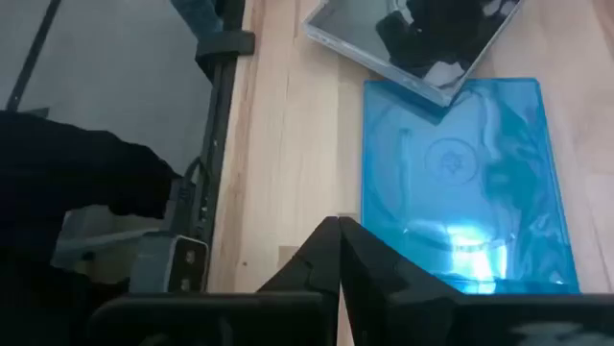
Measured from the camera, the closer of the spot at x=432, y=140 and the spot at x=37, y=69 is the spot at x=432, y=140.
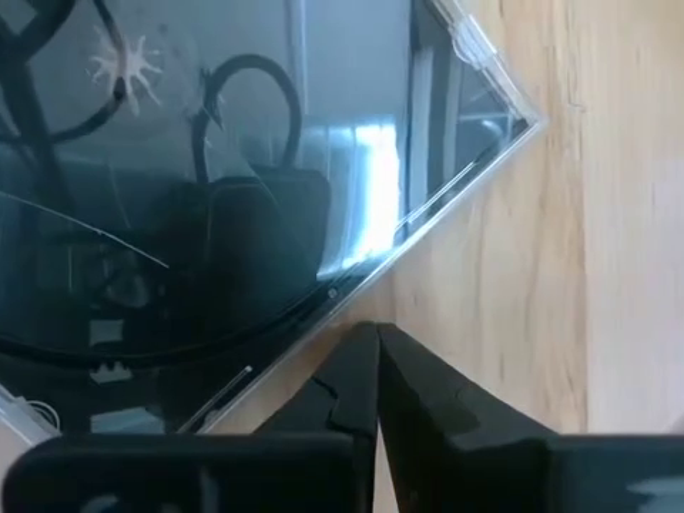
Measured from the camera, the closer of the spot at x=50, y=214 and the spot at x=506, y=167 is the spot at x=50, y=214.
